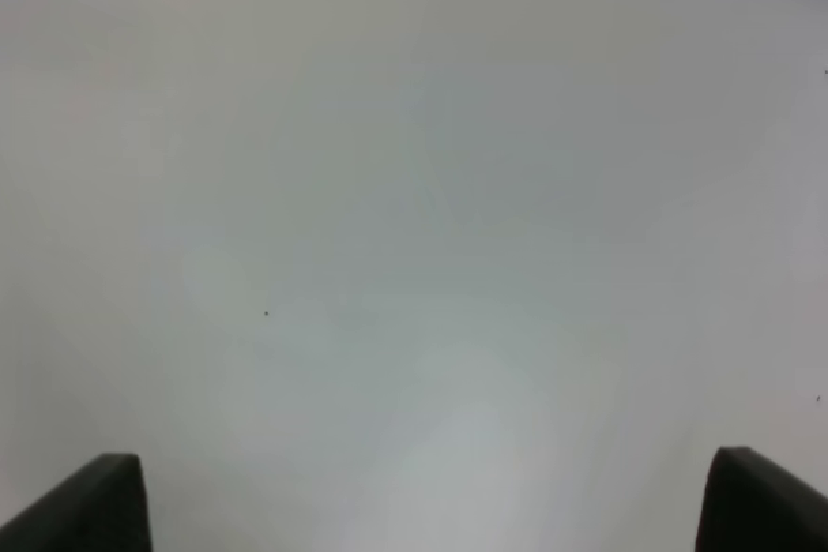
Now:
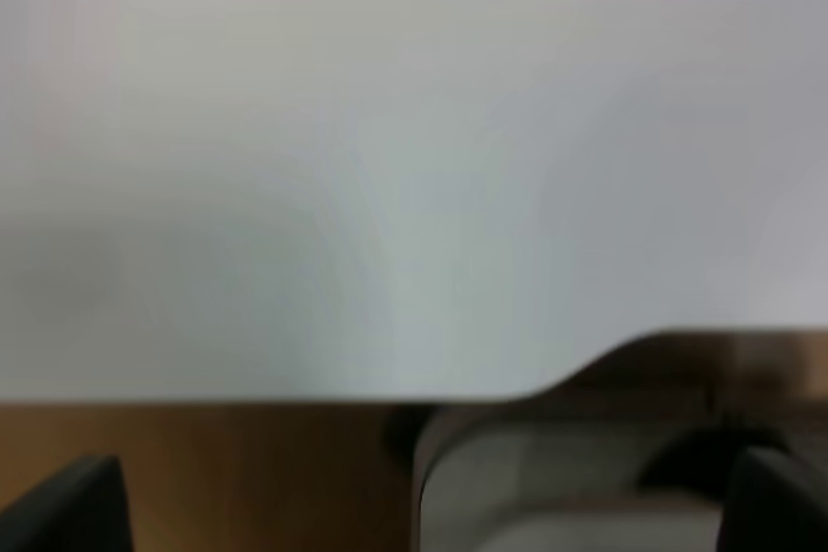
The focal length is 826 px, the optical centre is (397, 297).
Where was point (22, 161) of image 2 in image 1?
out of view
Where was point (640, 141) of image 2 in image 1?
out of view
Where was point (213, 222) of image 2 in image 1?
out of view
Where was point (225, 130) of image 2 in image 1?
out of view
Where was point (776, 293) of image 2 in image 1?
out of view
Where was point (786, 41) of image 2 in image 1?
out of view
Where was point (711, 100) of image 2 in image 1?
out of view
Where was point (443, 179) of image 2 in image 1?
out of view
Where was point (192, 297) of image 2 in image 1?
out of view
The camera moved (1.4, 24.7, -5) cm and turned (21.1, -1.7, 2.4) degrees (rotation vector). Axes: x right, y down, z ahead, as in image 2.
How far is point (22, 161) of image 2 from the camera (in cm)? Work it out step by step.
Same point in image 1: out of view, so can't triangulate
Depth by eye ≈ 25.3 cm
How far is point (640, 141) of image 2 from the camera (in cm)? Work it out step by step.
Same point in image 1: out of view, so can't triangulate
Depth by eye ≈ 23.1 cm
